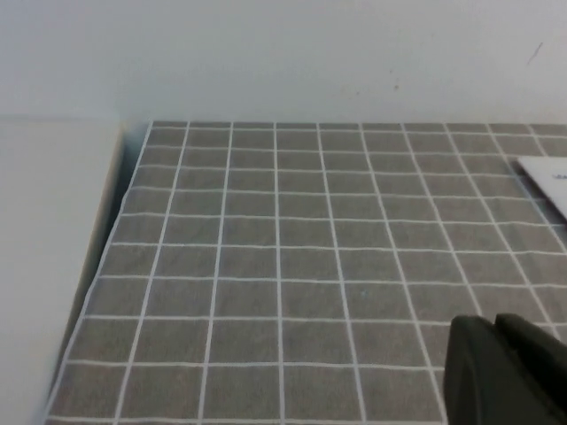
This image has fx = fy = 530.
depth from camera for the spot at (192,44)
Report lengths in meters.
About 0.569 m

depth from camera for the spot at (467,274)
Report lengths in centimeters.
About 43.2 cm

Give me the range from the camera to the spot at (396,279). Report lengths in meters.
About 0.426 m

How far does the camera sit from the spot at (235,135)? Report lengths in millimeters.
About 603 mm

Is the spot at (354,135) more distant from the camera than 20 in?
Yep

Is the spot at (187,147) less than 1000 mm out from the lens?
Yep

